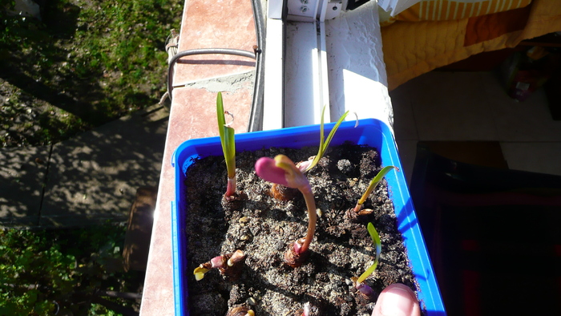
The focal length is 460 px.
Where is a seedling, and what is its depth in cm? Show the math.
Location: (296, 181)
Endpoints: (278, 155), (303, 262)
Size in pixels = sqrt((303 - 278)**2 + (262 - 155)**2) = 110 px
Real size ~ 5.2 cm
Depth = focal length * real size / size in pixels = 460 * 5.2 / 110 = 21.7 cm
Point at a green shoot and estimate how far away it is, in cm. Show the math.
Location: (227, 146)
Endpoints: (219, 92), (233, 194)
Size in pixels = sqrt((233 - 219)**2 + (194 - 92)**2) = 103 px
Real size ~ 5.9 cm
Depth = focal length * real size / size in pixels = 460 * 5.9 / 103 = 26.3 cm
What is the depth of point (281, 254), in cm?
29.4
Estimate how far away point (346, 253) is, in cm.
29.8
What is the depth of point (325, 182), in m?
0.32
